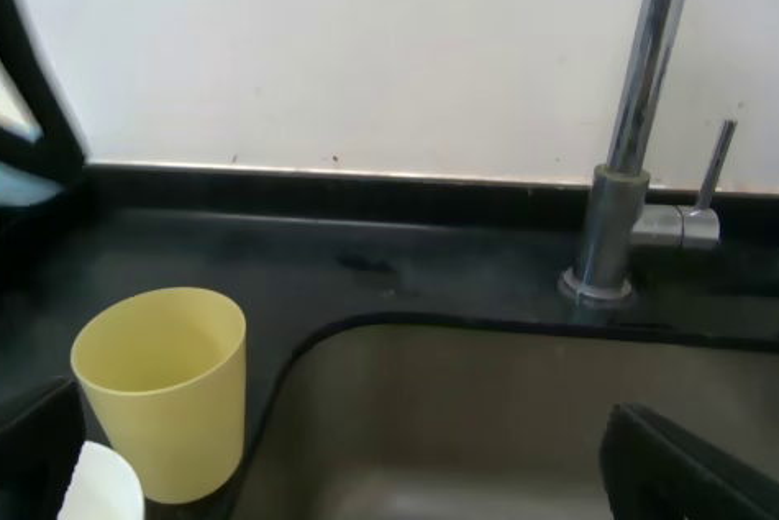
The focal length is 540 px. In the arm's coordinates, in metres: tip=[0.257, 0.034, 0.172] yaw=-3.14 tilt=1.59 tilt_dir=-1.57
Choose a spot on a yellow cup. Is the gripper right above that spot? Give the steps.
Yellow cup: pixel (159, 348)
Where the gripper would land: below the picture
Offset right in the picture: about -0.103 m
Offset up in the picture: about 0.147 m
Picture right, in the arm's axes = (cos(yaw), sin(yaw)) = (cos(-3.14), sin(-3.14)) = (-1.000, -0.002)
Picture up, in the arm's axes = (-sin(yaw), cos(yaw)) = (0.002, -1.000)
Move = offset right * picture right + offset up * picture up = -0.103 * (-1.000, -0.002) + 0.147 * (0.002, -1.000) = (0.103, -0.147) m
Goal = tip + move = (0.257, 0.034) + (0.103, -0.147) = (0.360, -0.113) m
Length of the move = sqrt(0.103^2 + (-0.147)^2) = 0.179 m
Lined up (within 0.02 m)? 0.179 >= 0.02, so no
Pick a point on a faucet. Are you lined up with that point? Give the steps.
Faucet: pixel (624, 223)
Where the gripper would land: below the picture
Offset right in the picture: about 0.192 m
Offset up in the picture: about 0.277 m
Picture right, in the arm's axes = (cos(yaw), sin(yaw)) = (cos(-3.14), sin(-3.14)) = (-1.000, -0.002)
Picture up, in the arm's axes = (-sin(yaw), cos(yaw)) = (0.002, -1.000)
Move = offset right * picture right + offset up * picture up = 0.192 * (-1.000, -0.002) + 0.277 * (0.002, -1.000) = (-0.191, -0.277) m
Goal = tip + move = (0.257, 0.034) + (-0.191, -0.277) = (0.066, -0.243) m
Length of the move = sqrt((-0.191)^2 + (-0.277)^2) = 0.336 m
Lined up (within 0.02 m)? 0.336 >= 0.02, so no
